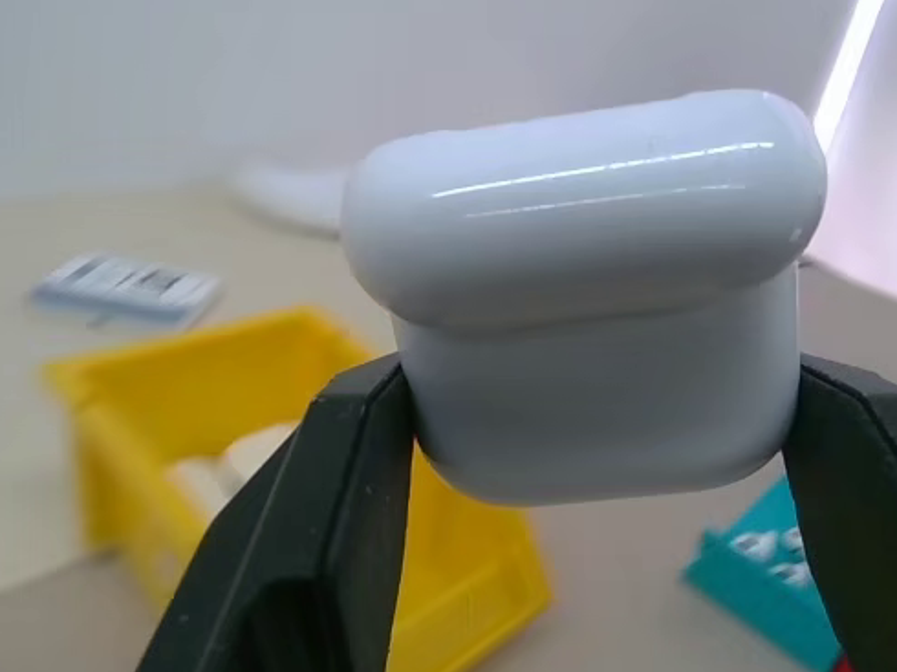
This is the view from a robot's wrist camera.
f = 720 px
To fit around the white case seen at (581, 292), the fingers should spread 0.05m.
